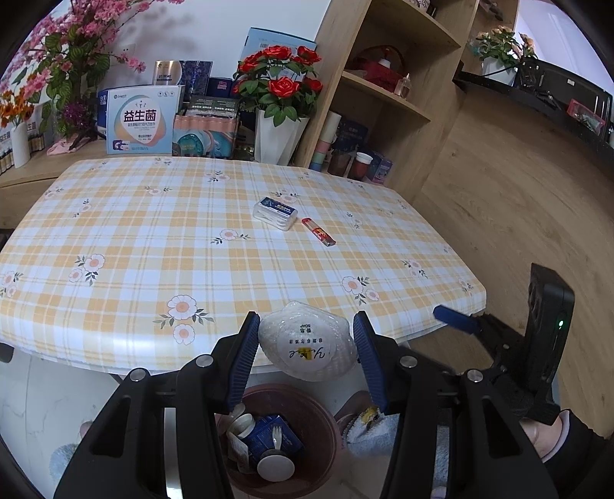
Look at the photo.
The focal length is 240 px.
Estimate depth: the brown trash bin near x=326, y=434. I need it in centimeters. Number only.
40.5
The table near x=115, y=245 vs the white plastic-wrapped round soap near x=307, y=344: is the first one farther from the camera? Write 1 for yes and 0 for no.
1
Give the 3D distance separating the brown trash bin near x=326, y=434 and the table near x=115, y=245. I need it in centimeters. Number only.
54.9
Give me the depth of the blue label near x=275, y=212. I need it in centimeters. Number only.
44.1
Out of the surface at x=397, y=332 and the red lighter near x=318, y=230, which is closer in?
surface at x=397, y=332
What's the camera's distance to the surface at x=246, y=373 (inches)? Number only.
3.5
